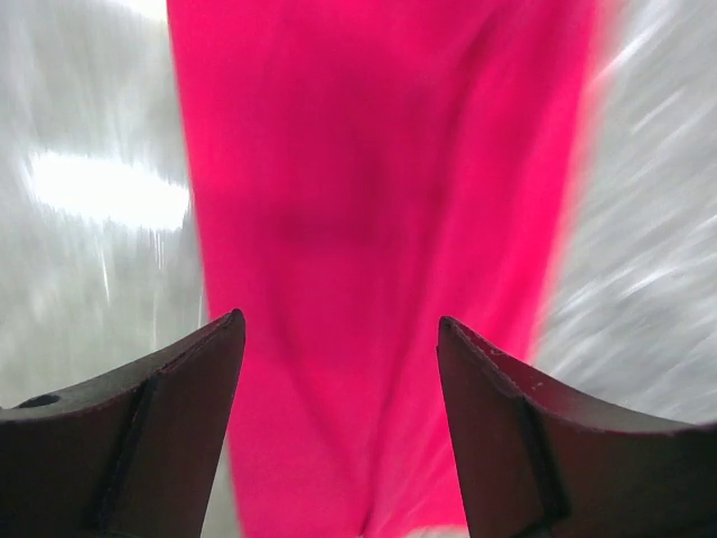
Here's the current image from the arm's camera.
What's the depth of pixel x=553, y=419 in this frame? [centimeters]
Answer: Roughly 7 centimeters.
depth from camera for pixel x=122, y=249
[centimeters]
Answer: About 22 centimeters.
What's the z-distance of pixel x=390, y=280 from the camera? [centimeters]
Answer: 26 centimeters.
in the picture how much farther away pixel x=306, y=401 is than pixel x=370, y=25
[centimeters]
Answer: Something like 8 centimeters.
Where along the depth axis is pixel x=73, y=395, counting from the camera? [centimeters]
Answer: Looks like 8 centimeters.
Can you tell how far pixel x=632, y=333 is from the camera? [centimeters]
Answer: 34 centimeters.
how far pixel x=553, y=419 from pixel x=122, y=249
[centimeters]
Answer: I'd say 22 centimeters.
